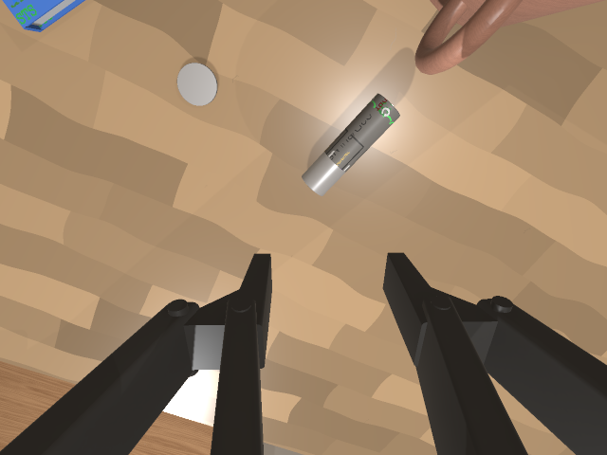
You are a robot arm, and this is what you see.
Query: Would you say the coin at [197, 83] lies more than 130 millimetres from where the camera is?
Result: Yes
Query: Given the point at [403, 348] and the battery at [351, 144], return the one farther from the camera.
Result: The point at [403, 348]
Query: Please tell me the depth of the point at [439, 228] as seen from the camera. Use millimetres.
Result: 232 millimetres
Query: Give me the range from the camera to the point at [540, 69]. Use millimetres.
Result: 191 millimetres
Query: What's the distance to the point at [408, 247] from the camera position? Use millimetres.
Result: 238 millimetres
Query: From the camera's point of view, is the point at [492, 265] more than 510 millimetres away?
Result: No
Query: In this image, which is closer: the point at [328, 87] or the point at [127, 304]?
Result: The point at [328, 87]
